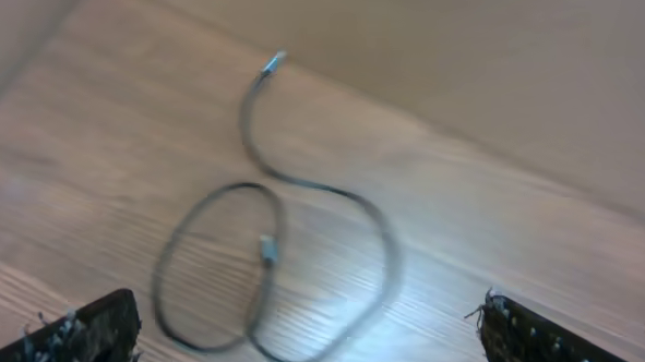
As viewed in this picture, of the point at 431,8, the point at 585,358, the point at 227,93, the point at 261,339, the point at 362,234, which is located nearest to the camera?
the point at 585,358

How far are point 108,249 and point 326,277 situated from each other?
9.66 inches

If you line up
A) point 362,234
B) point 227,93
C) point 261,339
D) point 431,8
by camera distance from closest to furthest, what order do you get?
point 431,8, point 261,339, point 362,234, point 227,93

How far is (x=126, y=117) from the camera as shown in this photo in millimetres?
430

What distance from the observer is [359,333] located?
38.4 cm

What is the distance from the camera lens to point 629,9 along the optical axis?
261 mm

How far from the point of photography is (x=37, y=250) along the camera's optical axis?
37.9cm

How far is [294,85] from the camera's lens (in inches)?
18.22

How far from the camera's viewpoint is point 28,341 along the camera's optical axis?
0.062m

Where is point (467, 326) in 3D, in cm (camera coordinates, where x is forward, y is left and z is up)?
(39.6, -16.2, -16.3)

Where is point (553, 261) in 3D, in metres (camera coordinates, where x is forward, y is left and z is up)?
(0.426, -0.277, -0.096)

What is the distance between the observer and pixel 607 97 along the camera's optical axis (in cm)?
33.1

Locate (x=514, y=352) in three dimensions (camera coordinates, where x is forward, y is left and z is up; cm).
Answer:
(8.1, -4.4, -3.9)

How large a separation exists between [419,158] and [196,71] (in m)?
0.307

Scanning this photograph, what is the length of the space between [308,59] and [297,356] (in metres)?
0.359

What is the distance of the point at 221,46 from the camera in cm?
47.0

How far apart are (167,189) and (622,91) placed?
1.526ft

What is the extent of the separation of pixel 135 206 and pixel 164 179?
0.044 m

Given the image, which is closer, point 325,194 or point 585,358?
point 585,358

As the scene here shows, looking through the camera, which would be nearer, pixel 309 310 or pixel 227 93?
pixel 309 310

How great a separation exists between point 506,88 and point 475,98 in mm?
38

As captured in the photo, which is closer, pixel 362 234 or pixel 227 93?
pixel 362 234

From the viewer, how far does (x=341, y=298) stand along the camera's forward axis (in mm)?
393
